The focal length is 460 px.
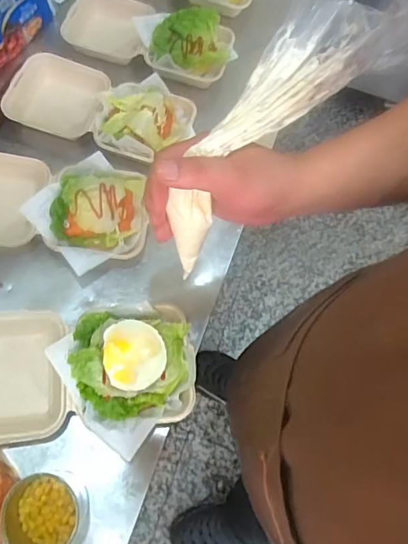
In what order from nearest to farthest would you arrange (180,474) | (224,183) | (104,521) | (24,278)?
(224,183)
(104,521)
(24,278)
(180,474)

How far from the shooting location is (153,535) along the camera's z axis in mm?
1281

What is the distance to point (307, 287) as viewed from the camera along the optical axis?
1592 millimetres

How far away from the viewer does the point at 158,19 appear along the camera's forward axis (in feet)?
2.57

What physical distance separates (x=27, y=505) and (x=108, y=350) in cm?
18.4

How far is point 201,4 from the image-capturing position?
2.733 feet

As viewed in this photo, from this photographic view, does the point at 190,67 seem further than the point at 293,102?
Yes

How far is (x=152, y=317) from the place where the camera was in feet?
1.98

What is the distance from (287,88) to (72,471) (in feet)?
1.65

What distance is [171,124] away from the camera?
27.71 inches

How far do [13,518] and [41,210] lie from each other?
369 millimetres

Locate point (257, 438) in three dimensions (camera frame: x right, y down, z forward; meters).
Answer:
(0.047, 0.148, 0.447)

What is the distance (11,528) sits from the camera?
511 millimetres

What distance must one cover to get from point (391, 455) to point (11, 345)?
0.49 m

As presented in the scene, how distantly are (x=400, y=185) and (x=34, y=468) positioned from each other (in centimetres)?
51.2

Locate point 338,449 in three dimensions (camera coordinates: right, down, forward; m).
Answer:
(0.079, 0.104, 0.300)

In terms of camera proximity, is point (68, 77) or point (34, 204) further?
point (68, 77)

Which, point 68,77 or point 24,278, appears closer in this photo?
point 24,278

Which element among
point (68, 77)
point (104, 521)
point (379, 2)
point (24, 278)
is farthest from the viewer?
point (379, 2)

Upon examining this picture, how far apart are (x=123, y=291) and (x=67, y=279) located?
82 millimetres

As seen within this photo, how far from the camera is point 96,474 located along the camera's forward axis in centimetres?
58.8

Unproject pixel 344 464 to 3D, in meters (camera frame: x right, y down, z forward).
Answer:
(0.080, 0.109, 0.293)

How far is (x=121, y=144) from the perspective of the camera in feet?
2.21
